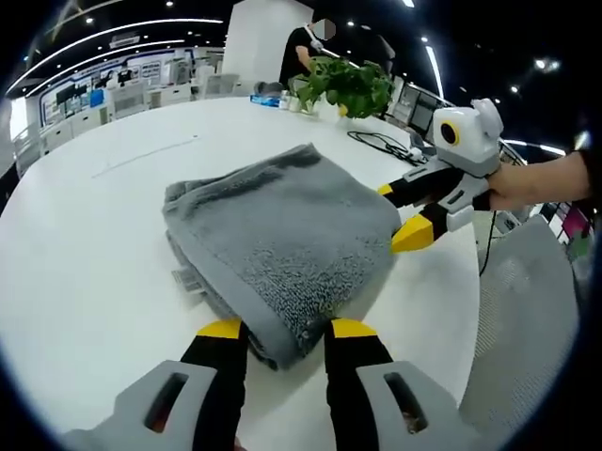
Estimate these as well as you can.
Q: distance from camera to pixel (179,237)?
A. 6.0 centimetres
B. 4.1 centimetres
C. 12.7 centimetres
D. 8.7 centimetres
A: C.
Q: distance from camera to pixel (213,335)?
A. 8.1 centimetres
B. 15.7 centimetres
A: A.
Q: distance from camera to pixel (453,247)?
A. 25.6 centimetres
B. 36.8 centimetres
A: A.
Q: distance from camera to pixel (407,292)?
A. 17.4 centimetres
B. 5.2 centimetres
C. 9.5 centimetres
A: A.
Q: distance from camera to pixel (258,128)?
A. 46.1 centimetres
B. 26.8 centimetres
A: A.
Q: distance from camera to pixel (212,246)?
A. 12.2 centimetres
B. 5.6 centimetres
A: A.
